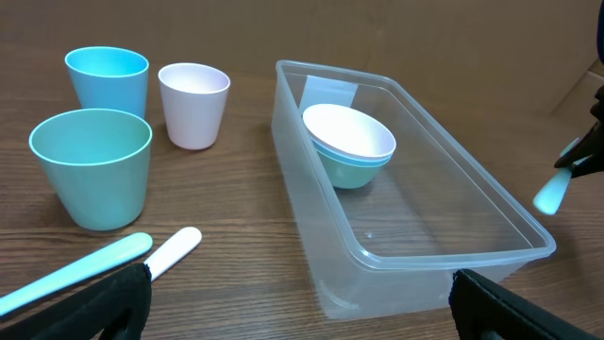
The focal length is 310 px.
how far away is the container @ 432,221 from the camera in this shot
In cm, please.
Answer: Estimated at 36.2 centimetres.
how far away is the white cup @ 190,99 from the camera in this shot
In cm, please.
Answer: Estimated at 31.7 centimetres.
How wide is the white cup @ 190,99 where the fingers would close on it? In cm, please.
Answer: Around 6.4 centimetres across.
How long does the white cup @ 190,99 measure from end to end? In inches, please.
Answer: Around 4.0 inches long.
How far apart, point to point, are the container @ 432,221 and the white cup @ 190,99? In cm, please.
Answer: 30.5 centimetres or so.
